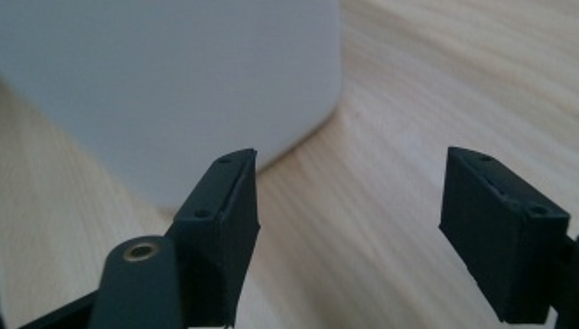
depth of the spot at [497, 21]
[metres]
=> about 0.194m
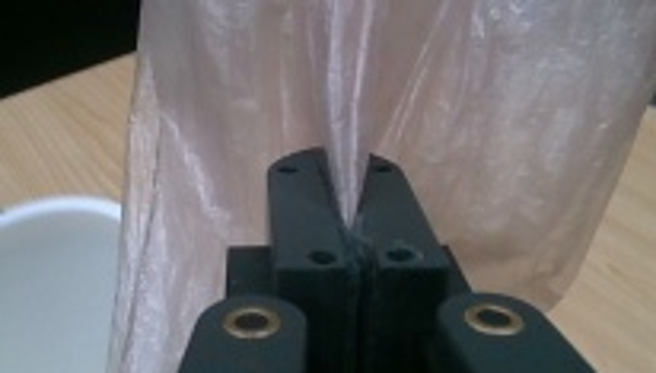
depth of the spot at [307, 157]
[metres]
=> about 0.117m
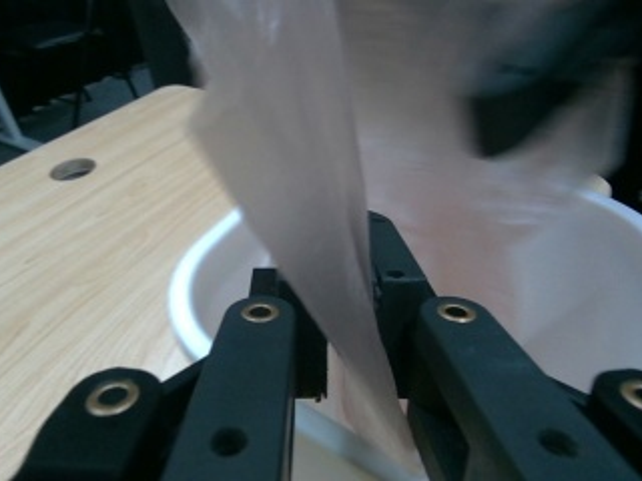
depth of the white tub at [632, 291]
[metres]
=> about 0.139m
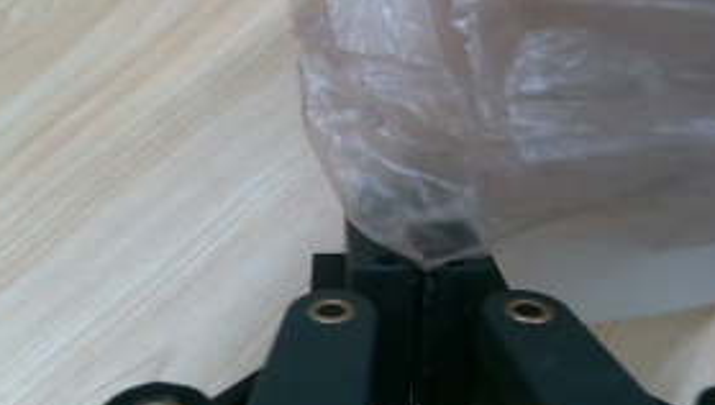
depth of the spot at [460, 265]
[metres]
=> about 0.090m
